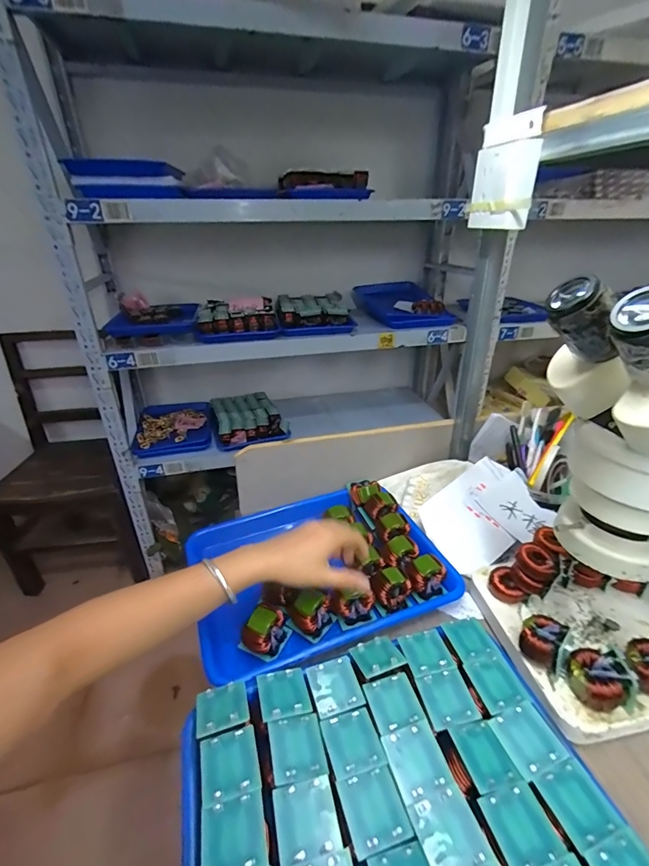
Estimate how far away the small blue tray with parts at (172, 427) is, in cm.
142.0
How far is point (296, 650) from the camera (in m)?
0.51
